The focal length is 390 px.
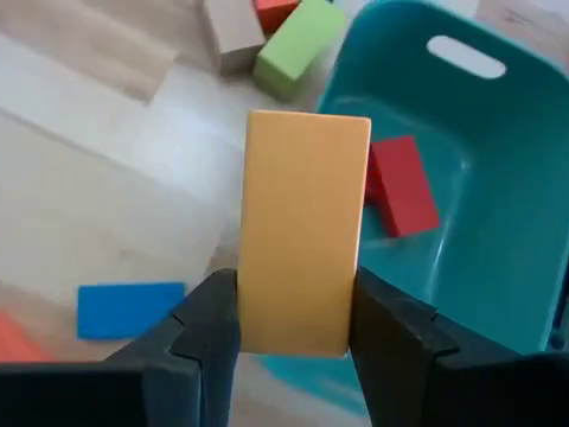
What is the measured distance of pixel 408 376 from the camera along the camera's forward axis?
6.7 cm

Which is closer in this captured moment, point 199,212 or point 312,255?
point 312,255

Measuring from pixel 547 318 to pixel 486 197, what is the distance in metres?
0.091

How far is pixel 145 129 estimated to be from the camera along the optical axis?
246 mm

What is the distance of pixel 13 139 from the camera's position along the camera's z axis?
0.226 metres

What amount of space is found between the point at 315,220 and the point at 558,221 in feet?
0.633

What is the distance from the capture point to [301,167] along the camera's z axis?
91mm

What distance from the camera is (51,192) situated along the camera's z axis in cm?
22.7

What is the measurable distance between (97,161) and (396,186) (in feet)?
0.619

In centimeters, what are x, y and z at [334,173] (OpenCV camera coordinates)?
(1.2, -0.9, 9.2)

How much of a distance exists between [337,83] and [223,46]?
78 mm

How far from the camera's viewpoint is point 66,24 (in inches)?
9.57

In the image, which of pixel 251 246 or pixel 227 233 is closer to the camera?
pixel 251 246

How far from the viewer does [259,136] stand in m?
0.090

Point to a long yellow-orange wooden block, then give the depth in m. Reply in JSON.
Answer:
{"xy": [305, 231], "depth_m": 0.093}

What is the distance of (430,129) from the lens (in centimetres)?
28.7

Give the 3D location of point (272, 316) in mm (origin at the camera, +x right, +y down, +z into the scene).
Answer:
(-3, 25, 94)

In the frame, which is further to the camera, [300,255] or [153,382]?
[300,255]
